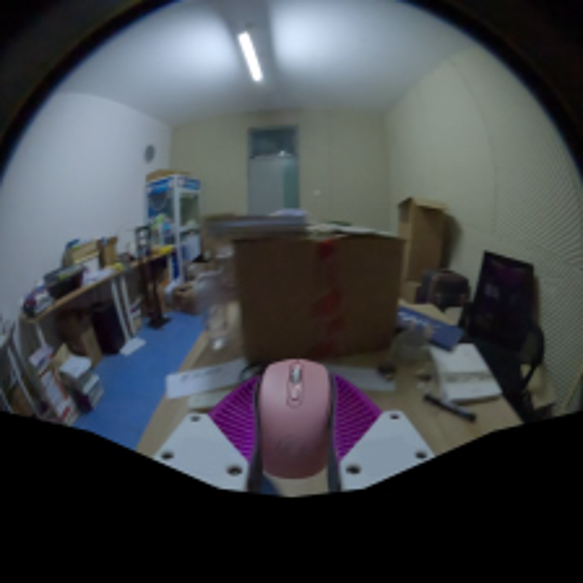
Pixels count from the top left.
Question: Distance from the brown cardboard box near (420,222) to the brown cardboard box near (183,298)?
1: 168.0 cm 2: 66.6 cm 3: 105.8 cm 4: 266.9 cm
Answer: 4: 266.9 cm

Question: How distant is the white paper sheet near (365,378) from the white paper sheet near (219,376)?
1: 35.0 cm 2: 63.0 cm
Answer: 1: 35.0 cm

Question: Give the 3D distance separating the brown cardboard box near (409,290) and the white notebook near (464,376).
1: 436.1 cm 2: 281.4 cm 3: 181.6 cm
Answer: 3: 181.6 cm

